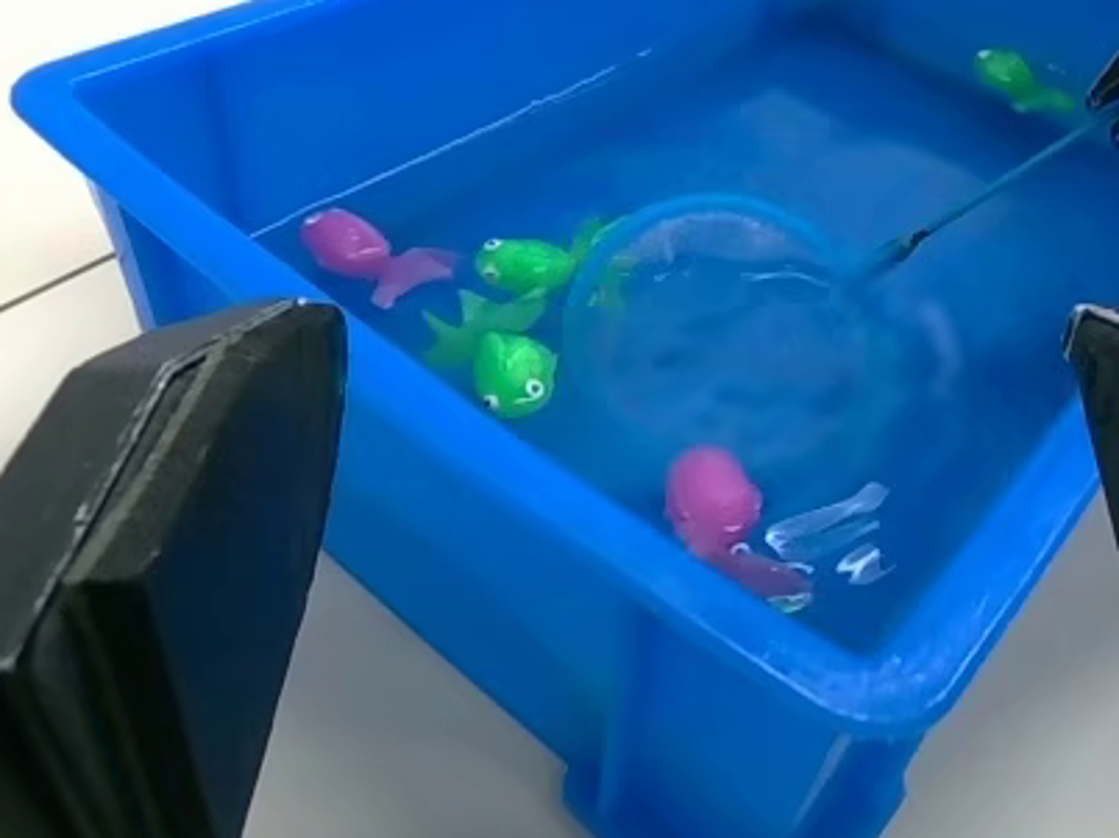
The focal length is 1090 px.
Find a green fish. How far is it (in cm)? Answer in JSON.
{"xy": [513, 368], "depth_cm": 23.6}
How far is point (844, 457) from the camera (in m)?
0.239
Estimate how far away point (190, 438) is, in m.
0.066
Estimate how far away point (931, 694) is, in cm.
12.7
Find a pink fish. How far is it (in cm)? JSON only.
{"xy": [346, 243], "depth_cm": 25.5}
